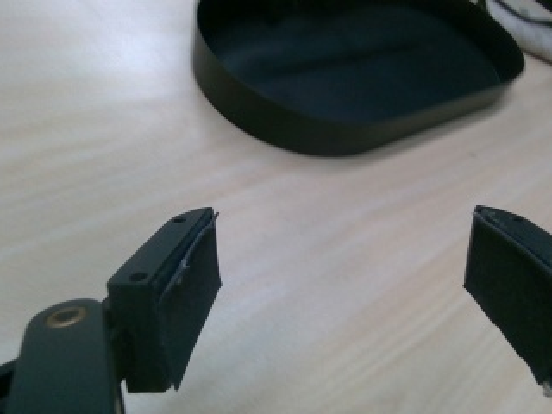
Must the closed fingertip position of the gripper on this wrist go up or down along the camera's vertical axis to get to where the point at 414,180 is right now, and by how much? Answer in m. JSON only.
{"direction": "up", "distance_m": 0.023}

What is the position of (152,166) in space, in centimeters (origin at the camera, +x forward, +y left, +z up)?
(18.8, 6.0, 2.0)

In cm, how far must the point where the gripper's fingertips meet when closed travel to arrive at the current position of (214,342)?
7.3

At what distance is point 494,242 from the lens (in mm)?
83

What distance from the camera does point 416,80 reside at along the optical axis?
293 millimetres

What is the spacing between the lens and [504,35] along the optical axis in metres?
0.329

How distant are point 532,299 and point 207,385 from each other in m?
0.112

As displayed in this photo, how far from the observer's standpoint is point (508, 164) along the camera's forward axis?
262mm

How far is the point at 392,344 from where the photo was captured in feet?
0.537

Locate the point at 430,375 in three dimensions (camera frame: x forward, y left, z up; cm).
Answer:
(15.9, -6.8, -7.4)

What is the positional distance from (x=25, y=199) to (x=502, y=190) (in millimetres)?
272

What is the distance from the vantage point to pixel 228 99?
0.684ft

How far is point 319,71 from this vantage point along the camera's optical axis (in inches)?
10.50

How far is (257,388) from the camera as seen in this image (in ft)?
0.464

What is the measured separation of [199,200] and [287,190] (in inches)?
1.81

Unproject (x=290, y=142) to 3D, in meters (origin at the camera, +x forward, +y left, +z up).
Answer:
(0.210, -0.009, 0.036)

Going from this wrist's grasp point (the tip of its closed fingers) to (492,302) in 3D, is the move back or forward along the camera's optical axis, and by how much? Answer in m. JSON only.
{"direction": "back", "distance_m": 0.026}

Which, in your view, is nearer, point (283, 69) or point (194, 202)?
point (194, 202)

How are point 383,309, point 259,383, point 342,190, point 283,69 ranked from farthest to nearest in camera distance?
point 283,69
point 342,190
point 383,309
point 259,383

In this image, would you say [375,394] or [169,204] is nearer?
[375,394]

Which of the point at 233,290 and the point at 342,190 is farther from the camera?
the point at 342,190

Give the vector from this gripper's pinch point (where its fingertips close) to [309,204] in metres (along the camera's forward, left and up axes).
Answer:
(0.086, 0.001, 0.008)

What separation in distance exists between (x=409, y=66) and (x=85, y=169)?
0.255 meters

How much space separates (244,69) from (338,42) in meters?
0.096

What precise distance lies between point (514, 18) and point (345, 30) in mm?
215

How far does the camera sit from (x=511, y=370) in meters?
0.169

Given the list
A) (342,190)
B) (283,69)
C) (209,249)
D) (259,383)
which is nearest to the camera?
(209,249)
